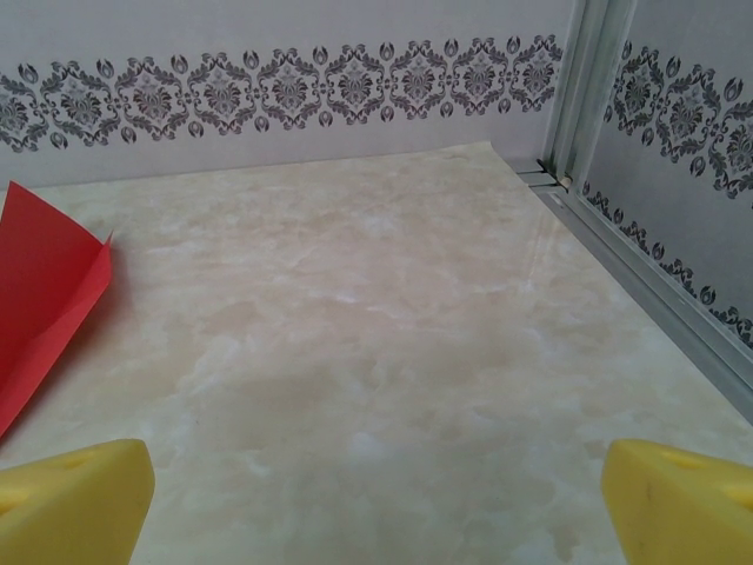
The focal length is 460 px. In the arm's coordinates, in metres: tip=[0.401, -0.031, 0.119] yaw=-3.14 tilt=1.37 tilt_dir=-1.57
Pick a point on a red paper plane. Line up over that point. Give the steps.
Red paper plane: pixel (42, 294)
Where the gripper would land: below the image
Error right in the image ≈ -0.198 m
Error up in the image ≈ 0.161 m
Image right, in the arm's axes = (cos(yaw), sin(yaw)) = (cos(-3.14), sin(-3.14)) = (-1.000, -0.002)
Image up, in the arm's axes = (-sin(yaw), cos(yaw)) = (0.002, -1.000)
Move = error right · image right + error up · image up = -0.198 · (-1.000, -0.002) + 0.161 · (0.002, -1.000) = (0.198, -0.161) m
Goal = tip + move = (0.401, -0.031) + (0.198, -0.161) = (0.599, -0.192) m
Length of the move = √(0.198² + (-0.161)²) = 0.255 m
Already lined up (within 0.02 m)? 0.255 ≥ 0.02, so no
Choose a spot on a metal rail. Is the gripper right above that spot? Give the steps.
Metal rail: pixel (659, 281)
Where the gripper would land: below the image
Error right in the image ≈ 0.203 m
Error up in the image ≈ 0.210 m
Image right, in the arm's axes = (cos(yaw), sin(yaw)) = (cos(-3.14), sin(-3.14)) = (-1.000, -0.002)
Image up, in the arm's axes = (-sin(yaw), cos(yaw)) = (0.002, -1.000)
Move = error right · image right + error up · image up = 0.203 · (-1.000, -0.002) + 0.210 · (0.002, -1.000) = (-0.203, -0.210) m
Goal = tip + move = (0.401, -0.031) + (-0.203, -0.210) = (0.198, -0.241) m
Length of the move = √((-0.203)² + (-0.210)²) = 0.292 m
Lined up (within 0.02 m)? 0.292 ≥ 0.02, so no
